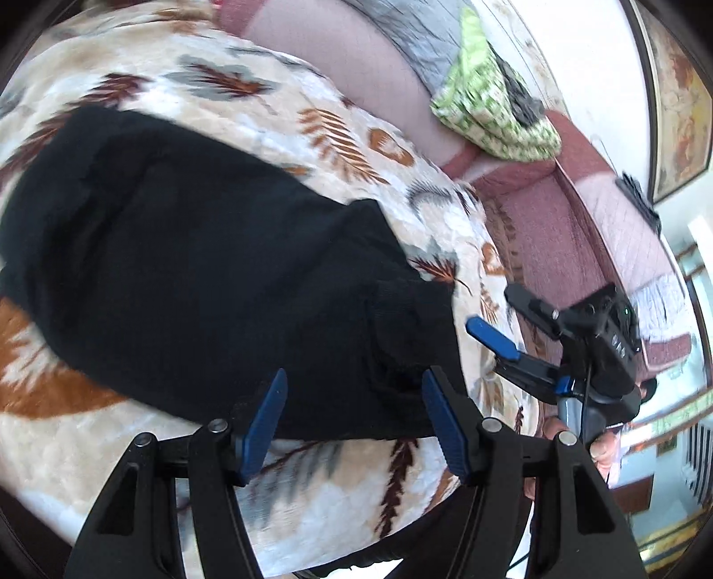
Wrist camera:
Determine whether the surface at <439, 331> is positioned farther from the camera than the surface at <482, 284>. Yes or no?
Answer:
no
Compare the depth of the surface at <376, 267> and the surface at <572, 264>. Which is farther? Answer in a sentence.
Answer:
The more distant is the surface at <572, 264>.
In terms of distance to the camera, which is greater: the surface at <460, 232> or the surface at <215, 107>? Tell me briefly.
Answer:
Looks like the surface at <460, 232>.
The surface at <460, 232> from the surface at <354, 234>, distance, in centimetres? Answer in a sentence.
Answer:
The distance is about 31.8 cm.
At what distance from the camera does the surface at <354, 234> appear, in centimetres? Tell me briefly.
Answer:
About 24.4 cm from the camera.
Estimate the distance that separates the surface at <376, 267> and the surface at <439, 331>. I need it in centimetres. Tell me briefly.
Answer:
Estimated: 9.9 cm.
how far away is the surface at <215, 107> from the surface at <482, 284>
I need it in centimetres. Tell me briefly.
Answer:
About 53.5 cm apart.
